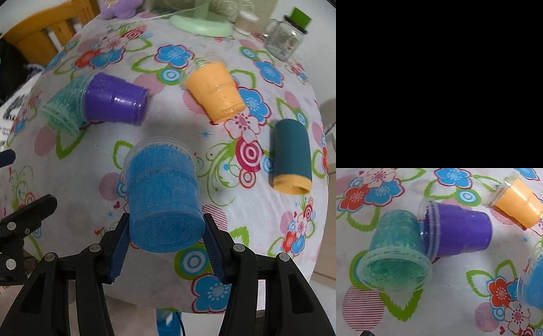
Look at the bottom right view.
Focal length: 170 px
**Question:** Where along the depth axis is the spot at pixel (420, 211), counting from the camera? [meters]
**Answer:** Around 0.264 meters.

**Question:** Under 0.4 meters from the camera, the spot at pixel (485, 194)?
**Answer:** Yes.

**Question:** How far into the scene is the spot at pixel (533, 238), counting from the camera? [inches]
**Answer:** Around 10.3 inches.

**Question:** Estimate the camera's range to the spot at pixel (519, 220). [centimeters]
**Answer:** Around 25.7 centimeters.

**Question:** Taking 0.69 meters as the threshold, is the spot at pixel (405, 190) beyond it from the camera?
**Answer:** No.

